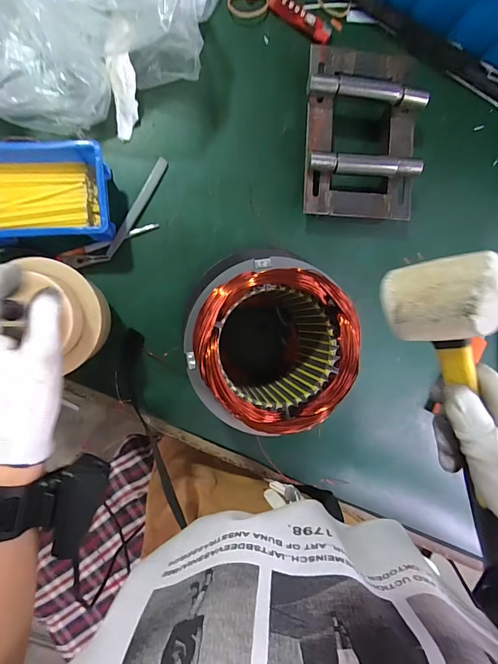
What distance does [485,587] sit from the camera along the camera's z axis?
0.823 feet

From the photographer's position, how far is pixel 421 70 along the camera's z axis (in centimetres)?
47.0

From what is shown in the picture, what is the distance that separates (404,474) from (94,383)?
16.23 inches

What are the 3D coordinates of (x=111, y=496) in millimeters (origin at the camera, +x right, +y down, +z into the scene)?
(-273, 326, 742)

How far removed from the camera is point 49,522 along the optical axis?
274 millimetres

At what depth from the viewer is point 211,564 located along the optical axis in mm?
224

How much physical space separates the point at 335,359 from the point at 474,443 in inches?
4.96

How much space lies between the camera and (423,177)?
0.495 meters

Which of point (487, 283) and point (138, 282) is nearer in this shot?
point (487, 283)

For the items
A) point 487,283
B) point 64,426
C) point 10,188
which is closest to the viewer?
point 487,283

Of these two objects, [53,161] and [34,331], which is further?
[53,161]

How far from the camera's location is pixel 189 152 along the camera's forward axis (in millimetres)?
466

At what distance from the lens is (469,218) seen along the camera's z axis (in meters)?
0.506

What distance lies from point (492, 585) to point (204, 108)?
0.539 m

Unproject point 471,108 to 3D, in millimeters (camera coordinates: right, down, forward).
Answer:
(294, -297, 498)

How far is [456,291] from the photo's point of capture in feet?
0.702

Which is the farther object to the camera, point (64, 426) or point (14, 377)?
point (64, 426)

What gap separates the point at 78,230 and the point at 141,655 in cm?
36.8

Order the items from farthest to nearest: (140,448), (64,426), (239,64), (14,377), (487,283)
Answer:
1. (64,426)
2. (140,448)
3. (239,64)
4. (14,377)
5. (487,283)

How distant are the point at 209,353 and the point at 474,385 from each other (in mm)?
188

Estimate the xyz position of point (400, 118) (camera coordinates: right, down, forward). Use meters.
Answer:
(0.185, -0.261, 0.459)

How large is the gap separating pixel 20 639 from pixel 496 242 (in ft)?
2.126

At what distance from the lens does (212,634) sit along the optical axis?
0.177 metres
